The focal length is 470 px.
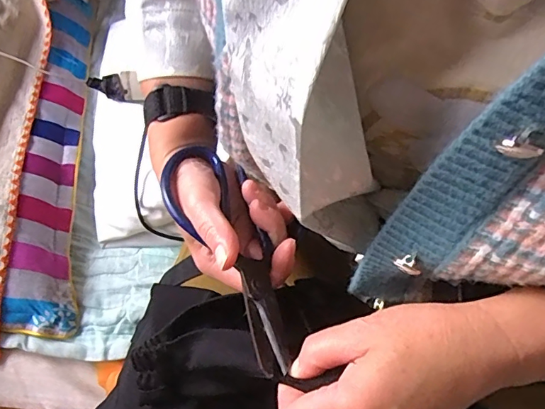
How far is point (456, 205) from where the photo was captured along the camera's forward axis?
0.778 ft

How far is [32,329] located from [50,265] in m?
0.077

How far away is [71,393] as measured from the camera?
477 millimetres

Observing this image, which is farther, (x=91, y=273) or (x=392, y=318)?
(x=91, y=273)

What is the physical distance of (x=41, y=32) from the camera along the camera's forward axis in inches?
26.26

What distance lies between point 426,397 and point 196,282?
262 mm

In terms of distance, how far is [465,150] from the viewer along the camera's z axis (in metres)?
0.218

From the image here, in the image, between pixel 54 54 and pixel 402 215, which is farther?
pixel 54 54

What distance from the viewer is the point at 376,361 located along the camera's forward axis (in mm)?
237

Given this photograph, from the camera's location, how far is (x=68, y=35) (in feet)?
2.317

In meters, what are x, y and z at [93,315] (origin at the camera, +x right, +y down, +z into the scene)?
(-0.210, 0.132, 0.517)

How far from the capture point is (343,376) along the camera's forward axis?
0.245 metres

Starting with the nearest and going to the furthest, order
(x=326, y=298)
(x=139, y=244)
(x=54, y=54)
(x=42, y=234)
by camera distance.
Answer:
(x=326, y=298) → (x=42, y=234) → (x=139, y=244) → (x=54, y=54)

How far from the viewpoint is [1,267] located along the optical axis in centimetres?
47.5

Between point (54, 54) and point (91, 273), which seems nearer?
point (91, 273)

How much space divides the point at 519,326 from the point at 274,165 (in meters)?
0.141

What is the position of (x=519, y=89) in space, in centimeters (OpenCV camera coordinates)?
(8.7, -3.9, 19.3)

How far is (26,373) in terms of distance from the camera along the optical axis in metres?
0.481

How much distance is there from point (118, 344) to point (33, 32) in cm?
46.5

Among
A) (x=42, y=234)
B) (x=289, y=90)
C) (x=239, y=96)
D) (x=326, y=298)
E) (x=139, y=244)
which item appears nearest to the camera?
(x=289, y=90)

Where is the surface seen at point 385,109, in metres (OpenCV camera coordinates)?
(0.056, -0.047, 0.264)

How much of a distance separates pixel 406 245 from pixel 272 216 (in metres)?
0.104

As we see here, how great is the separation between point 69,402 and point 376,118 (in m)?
0.432
